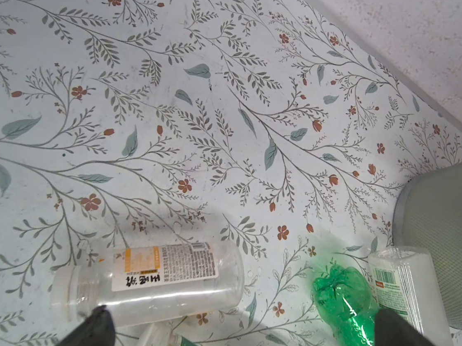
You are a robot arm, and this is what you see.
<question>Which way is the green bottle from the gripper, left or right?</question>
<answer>Right</answer>
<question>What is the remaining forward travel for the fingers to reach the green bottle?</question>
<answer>13.2 cm</answer>
